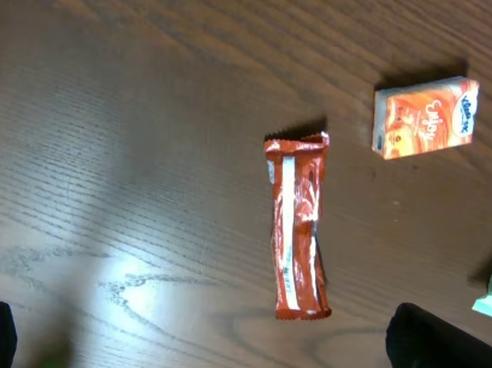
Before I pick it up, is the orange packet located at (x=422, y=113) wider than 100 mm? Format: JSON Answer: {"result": false}
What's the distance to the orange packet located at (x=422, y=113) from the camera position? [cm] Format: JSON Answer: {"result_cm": 29.7}
